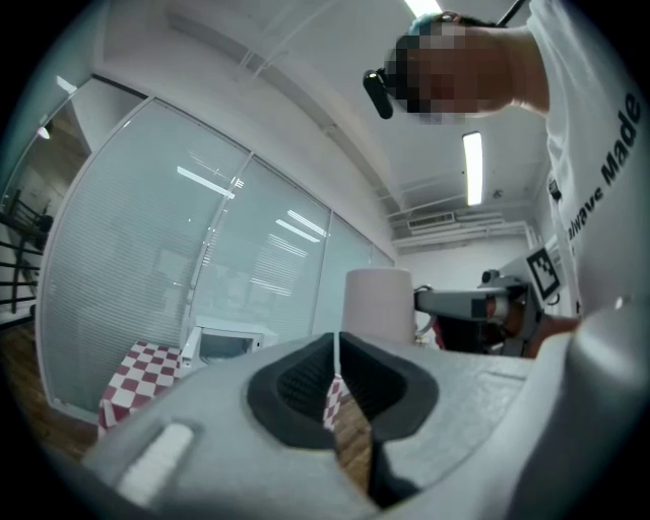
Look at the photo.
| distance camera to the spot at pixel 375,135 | 2.02 metres |
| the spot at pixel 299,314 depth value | 1.60 metres |
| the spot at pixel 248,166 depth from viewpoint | 1.31 metres |
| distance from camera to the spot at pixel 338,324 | 2.04 metres |
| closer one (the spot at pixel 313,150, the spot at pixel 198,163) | the spot at pixel 198,163 |
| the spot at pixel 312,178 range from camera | 1.92 metres |
